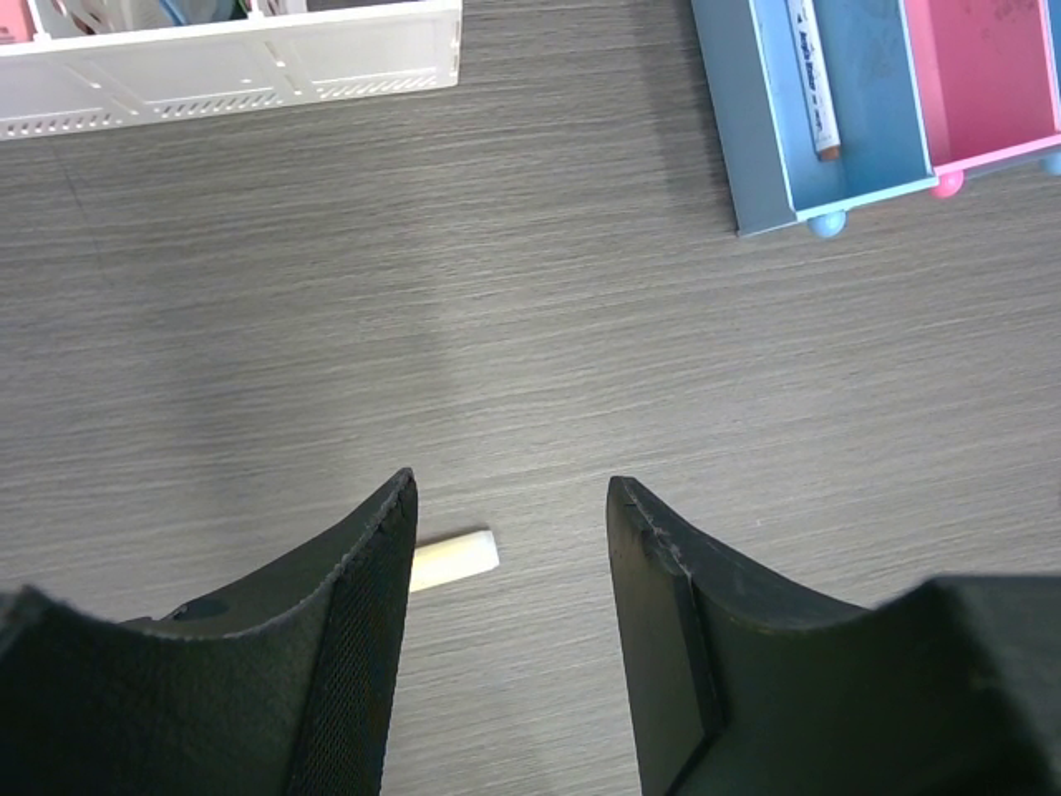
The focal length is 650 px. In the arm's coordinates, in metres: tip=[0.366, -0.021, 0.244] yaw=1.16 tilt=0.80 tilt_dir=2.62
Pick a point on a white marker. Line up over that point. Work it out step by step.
White marker: at (813, 70)
Going straight down, the gripper lands at: (475, 401)
Gap right in the image ≈ 0.190 m
Gap up in the image ≈ 0.189 m
Image right, in the arm's axes = (cos(yaw), sin(yaw)) = (cos(1.16), sin(1.16)) = (0.399, 0.917)
Image up, in the arm's axes = (-sin(yaw), cos(yaw)) = (-0.917, 0.399)
Move = gap right × image right + gap up × image up = 0.190 × (0.399, 0.917) + 0.189 × (-0.917, 0.399) = (-0.098, 0.250) m
New position = tip + move = (0.366, -0.021) + (-0.098, 0.250) = (0.268, 0.229) m
Length of the move = √((-0.098)² + 0.250²) = 0.269 m
Already lined up (within 0.02 m)? 0.269 ≥ 0.02, so no
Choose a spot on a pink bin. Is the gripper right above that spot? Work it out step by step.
Pink bin: at (985, 67)
Going straight down, the gripper lands at: (475, 401)
Gap right in the image ≈ 0.279 m
Gap up in the image ≈ 0.187 m
Image right, in the arm's axes = (cos(yaw), sin(yaw)) = (cos(1.16), sin(1.16)) = (0.399, 0.917)
Image up, in the arm's axes = (-sin(yaw), cos(yaw)) = (-0.917, 0.399)
Move = gap right × image right + gap up × image up = 0.279 × (0.399, 0.917) + 0.187 × (-0.917, 0.399) = (-0.060, 0.330) m
New position = tip + move = (0.366, -0.021) + (-0.060, 0.330) = (0.306, 0.309) m
Length of the move = √((-0.060)² + 0.330²) = 0.335 m
Lined up (within 0.02 m)? 0.335 ≥ 0.02, so no
